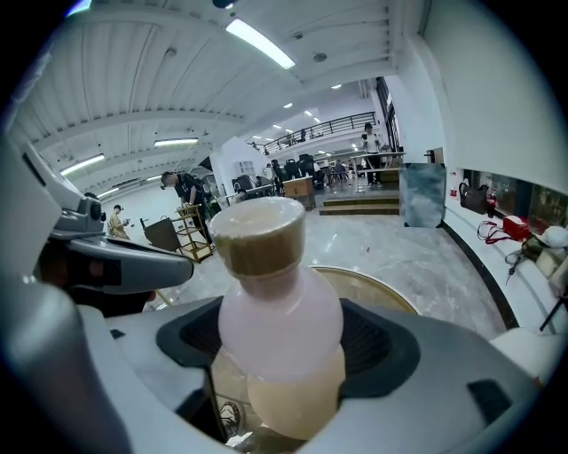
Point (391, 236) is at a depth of 1.27 m.
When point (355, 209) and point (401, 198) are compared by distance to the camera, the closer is point (401, 198).
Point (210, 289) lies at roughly 1.12 m from the camera.
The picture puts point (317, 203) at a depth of 3.10 m.
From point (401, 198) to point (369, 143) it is 1.65 m.
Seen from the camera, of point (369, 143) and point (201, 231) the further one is point (369, 143).
